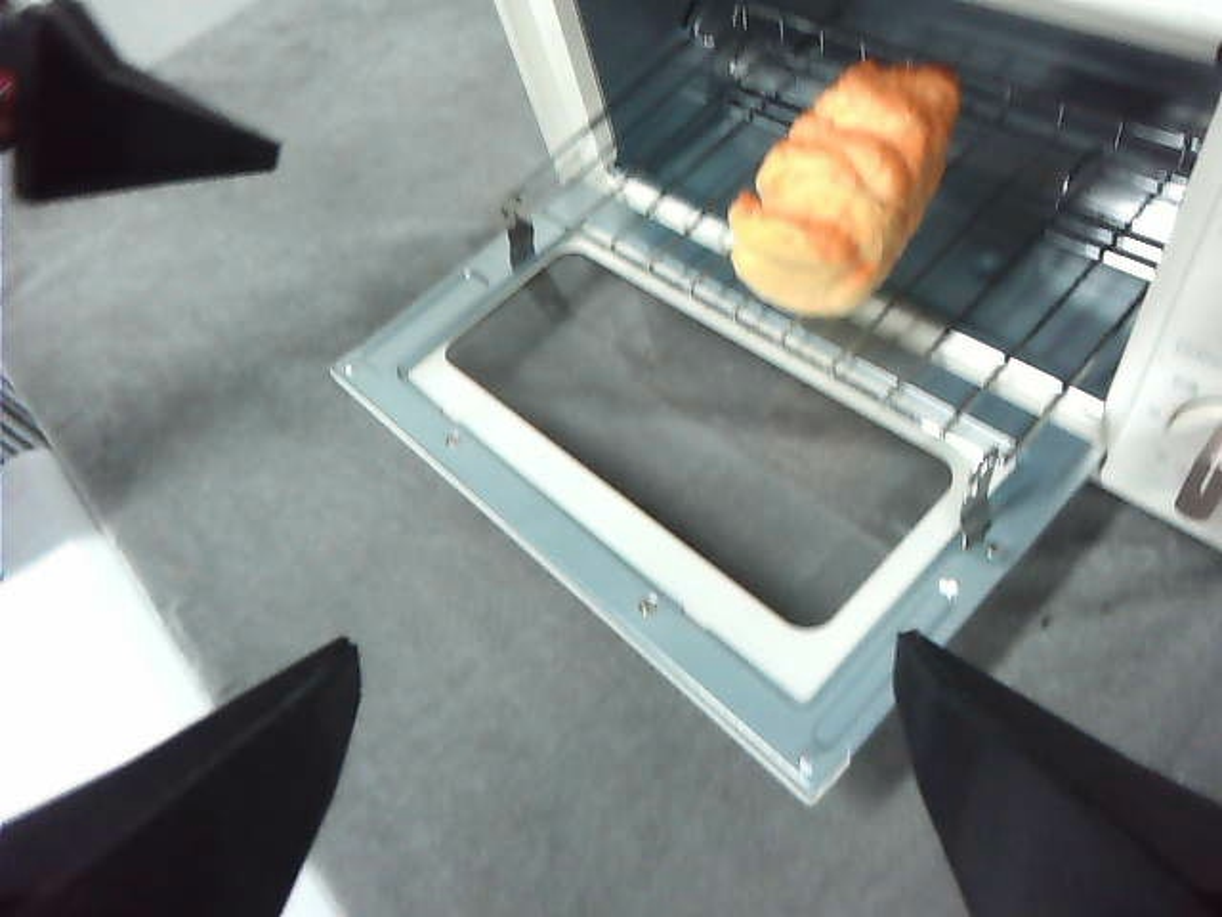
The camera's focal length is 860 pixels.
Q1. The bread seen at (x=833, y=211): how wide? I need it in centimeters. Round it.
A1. 6

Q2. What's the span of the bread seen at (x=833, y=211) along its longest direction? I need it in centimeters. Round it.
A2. 11

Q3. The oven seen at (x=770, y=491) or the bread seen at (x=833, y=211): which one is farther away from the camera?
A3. oven

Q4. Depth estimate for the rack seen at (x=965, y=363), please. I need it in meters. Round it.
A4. 0.33

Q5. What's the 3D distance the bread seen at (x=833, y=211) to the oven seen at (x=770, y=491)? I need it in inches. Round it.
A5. 5

